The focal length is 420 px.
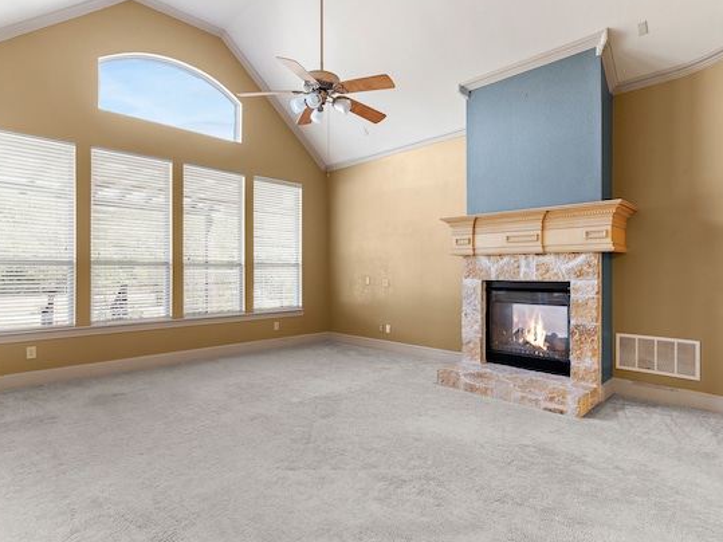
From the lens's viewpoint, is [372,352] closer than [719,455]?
No

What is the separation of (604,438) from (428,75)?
164 inches

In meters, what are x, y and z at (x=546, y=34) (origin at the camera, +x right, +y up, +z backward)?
(1.76, 2.25, -3.98)

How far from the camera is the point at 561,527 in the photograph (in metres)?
1.99

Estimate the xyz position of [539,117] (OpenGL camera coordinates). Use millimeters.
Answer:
(1809, 1554, -4235)

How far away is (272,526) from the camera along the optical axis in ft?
6.65

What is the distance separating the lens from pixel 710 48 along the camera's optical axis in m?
3.55

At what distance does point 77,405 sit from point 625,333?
5208 millimetres

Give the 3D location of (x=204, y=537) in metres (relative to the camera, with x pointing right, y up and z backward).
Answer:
(-0.72, -1.22, -1.95)

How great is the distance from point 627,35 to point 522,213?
1763 mm

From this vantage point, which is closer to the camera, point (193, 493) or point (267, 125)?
point (193, 493)

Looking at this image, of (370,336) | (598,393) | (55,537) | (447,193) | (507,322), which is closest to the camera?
(55,537)

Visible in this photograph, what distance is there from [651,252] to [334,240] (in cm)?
474

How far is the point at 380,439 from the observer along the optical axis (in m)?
3.06

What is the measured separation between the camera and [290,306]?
23.0 feet

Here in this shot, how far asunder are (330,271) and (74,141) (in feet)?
13.4

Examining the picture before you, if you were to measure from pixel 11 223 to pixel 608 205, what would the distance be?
5868 mm

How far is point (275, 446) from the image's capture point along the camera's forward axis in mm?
2953

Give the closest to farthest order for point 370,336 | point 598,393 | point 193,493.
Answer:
point 193,493 → point 598,393 → point 370,336

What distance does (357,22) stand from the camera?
15.8 ft

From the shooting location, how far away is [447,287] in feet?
18.8

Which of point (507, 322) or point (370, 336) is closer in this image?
point (507, 322)

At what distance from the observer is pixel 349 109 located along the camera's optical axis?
11.5 ft
